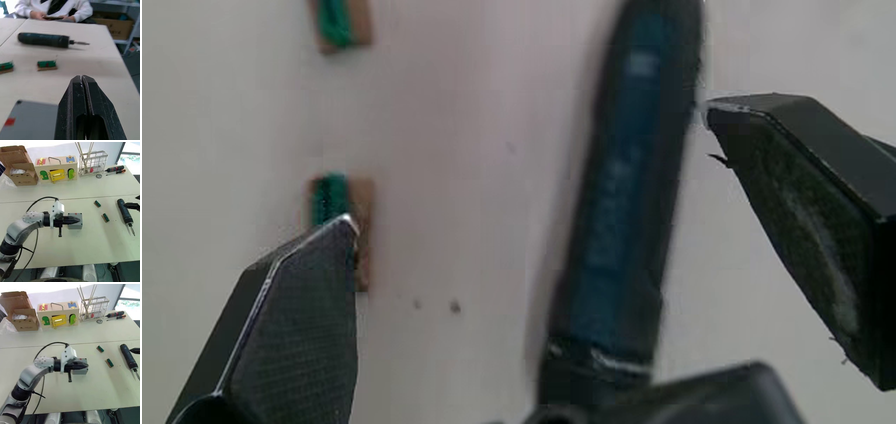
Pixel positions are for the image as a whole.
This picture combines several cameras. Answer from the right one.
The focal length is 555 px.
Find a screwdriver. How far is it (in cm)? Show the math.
Position in the image: (627, 189)
Opposite edges: (580, 187), (675, 204)
Apparent span = √((675 − 580)² + (204 − 187)²) = 97 px
Physical span ≈ 3.4 cm
Depth = focal length × physical span ÷ apparent span = 555 × 3.4 ÷ 97 = 19.5 cm
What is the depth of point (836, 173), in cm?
6.6
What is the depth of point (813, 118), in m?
0.077
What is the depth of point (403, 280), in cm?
20.0
